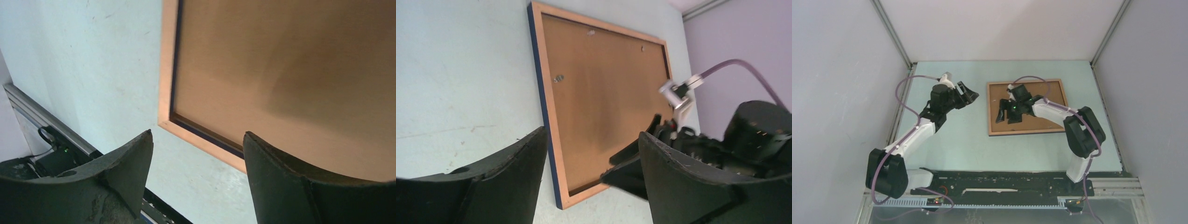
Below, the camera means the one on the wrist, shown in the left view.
**Question:** lateral offset of the brown backing board at <280, 70> from the gripper fingers? Answer in a sentence.
**Answer:** In the left-right direction, the brown backing board at <280, 70> is displaced from the claw by 6.2 centimetres right.

**Question:** gripper pushed 2 centimetres where it points... still short of the brown backing board at <280, 70>?
**Answer:** Yes

